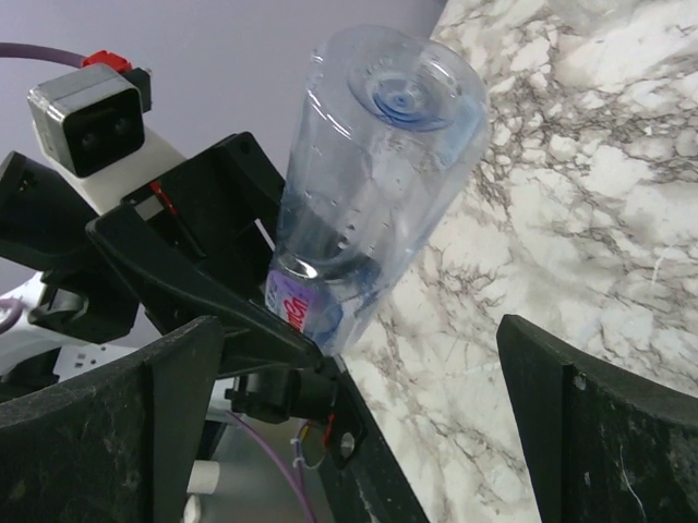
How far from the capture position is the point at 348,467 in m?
0.581

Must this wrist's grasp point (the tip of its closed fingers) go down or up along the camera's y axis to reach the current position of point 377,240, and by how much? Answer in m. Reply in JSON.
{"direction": "up", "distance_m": 0.026}

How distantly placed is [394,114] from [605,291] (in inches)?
11.99

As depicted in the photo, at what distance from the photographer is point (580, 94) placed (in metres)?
0.441

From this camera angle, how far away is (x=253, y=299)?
0.289 metres

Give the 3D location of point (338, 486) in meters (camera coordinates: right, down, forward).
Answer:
(-0.012, 0.280, 0.586)

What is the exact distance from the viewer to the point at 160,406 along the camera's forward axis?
10.8cm

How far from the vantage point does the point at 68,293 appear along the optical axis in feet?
1.177

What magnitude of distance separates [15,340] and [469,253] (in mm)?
434

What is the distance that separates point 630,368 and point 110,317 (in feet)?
1.238

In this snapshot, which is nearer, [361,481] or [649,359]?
[649,359]

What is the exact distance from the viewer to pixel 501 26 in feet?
1.923

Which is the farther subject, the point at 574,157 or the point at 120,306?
the point at 574,157

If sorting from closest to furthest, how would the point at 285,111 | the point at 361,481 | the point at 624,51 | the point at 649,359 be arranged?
the point at 649,359 < the point at 624,51 < the point at 361,481 < the point at 285,111

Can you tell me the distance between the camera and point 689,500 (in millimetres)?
58

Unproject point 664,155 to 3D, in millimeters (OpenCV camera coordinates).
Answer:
(244, -82, 348)

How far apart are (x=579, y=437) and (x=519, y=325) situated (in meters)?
0.044

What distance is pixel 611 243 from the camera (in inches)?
14.43

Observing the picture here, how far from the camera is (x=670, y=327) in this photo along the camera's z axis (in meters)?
0.309

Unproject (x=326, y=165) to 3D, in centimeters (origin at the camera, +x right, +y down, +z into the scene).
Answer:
(-0.6, -2.9, 14.1)

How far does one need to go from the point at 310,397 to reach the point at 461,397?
23.5 centimetres

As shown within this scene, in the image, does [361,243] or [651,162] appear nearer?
[361,243]

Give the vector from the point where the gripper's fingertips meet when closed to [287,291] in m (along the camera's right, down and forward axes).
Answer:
(-0.028, -0.007, 0.047)

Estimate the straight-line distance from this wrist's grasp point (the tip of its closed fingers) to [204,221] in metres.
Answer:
0.153

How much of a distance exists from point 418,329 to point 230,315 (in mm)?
355

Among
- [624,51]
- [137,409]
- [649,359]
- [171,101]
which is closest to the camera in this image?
[137,409]

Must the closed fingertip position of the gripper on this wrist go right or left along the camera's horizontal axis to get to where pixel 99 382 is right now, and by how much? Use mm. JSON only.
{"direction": "left", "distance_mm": 50}
